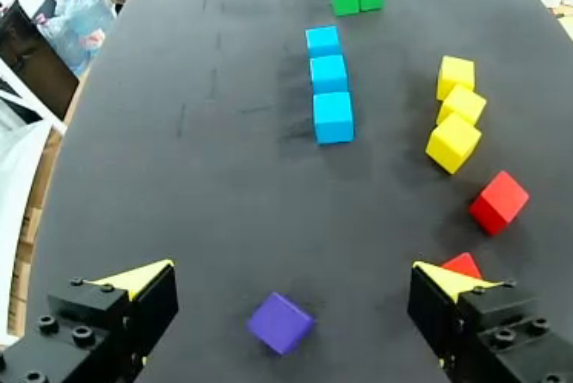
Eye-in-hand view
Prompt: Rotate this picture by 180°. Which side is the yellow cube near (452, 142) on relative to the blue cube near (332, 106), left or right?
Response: left

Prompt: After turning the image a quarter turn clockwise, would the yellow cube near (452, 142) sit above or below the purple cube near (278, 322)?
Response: below

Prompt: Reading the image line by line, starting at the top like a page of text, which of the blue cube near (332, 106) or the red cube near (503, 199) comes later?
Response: the red cube

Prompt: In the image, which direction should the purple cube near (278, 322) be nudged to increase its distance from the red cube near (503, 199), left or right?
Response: left

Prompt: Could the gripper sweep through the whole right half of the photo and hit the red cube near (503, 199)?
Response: yes

